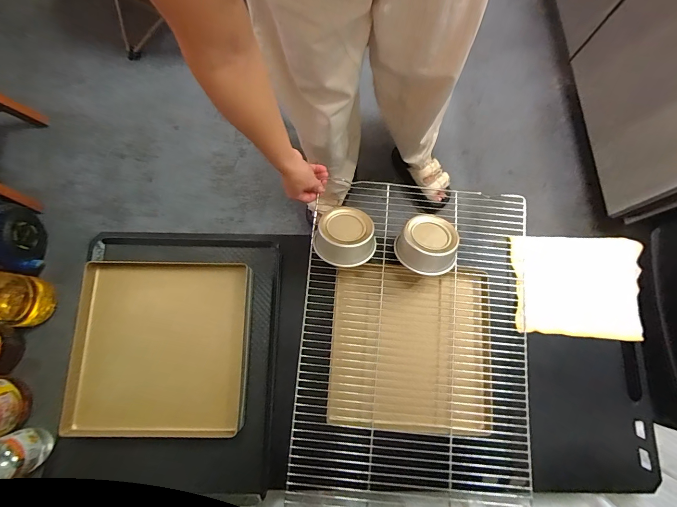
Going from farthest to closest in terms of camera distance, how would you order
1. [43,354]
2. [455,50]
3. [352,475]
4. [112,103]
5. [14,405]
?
[112,103] > [43,354] > [14,405] > [455,50] > [352,475]

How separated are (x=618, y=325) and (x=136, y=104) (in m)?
1.616

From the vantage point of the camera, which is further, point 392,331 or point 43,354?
point 43,354

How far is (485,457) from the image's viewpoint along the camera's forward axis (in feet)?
1.913

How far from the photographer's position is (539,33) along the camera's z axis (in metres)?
1.341

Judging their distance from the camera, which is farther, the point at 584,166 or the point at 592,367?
the point at 584,166

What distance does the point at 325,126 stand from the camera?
758mm

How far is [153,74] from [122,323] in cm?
109.8

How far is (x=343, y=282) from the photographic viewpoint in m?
0.656

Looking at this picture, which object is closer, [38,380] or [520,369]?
[520,369]

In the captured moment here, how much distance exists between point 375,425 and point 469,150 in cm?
98.5

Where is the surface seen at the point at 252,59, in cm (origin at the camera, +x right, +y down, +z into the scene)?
(-8.9, -20.1, 36.0)

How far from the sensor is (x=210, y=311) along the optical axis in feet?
2.024

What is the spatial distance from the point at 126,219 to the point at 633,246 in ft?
4.552

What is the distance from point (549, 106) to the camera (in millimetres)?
1271

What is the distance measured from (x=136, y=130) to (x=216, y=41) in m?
1.226

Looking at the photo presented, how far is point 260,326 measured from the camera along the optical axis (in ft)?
2.119

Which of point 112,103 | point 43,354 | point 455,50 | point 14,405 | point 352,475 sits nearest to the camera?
point 352,475

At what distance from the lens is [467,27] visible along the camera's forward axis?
611mm

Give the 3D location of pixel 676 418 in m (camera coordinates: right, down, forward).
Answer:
(0.810, 0.395, 0.836)

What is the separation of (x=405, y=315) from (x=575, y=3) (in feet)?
4.801

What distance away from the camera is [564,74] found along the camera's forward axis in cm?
129.0

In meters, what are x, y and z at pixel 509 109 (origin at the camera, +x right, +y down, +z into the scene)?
(0.628, -0.527, 1.279)
